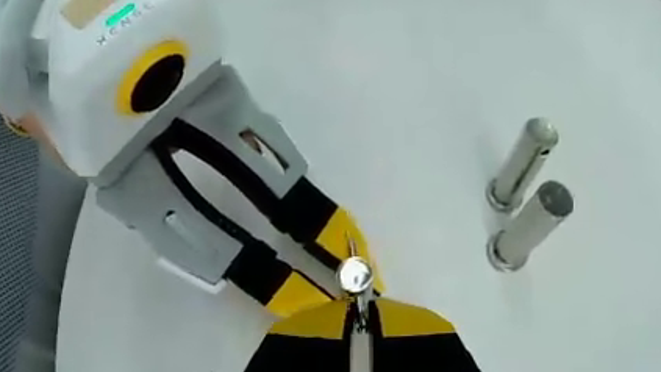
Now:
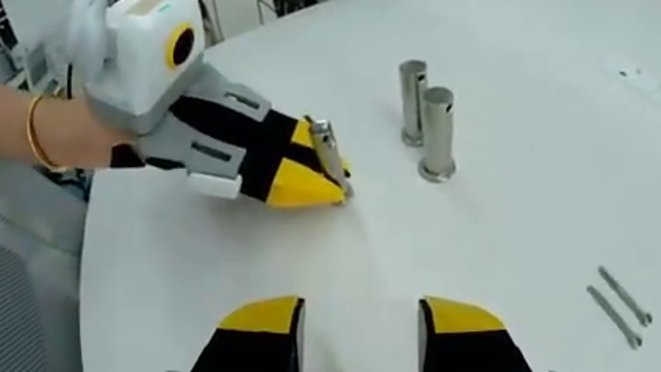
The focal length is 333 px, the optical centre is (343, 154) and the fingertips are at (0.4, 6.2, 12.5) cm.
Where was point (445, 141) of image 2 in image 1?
[534, 245]
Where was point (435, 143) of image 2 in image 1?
[523, 232]
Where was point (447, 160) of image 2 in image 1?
[523, 253]
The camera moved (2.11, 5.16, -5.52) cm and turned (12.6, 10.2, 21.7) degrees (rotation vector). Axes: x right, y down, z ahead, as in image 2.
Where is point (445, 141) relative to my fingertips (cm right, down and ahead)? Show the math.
In image 1: (534, 245)
Lens distortion: large, but it mostly cancels out here
Corrected for the turn = (534, 245) rotated by (-12.6, -10.2, -21.7) degrees = (504, 249)
Parallax in y = 249 - 141 = 108 px
Pixels from centre = 249 - 154 = 95 px
Depth = (focal length × move down - pixels from centre × move ahead) / parallax = (333 × 5.16 - 95 × (-5.52)) / 108 = (1718.28 - (-524.4)) / 108 = 2242.68 / 108 = 20.8 cm
Right of the camera ≈ 6.5 cm
Down from the camera ≈ -0.8 cm
Offset = (right, down, depth) - fingertips = (6.5, -0.8, 20.8) - (0.4, 6.2, 12.5) = (6.1, -7.0, 8.3) cm
Would the fingertips close on that exact spot? no
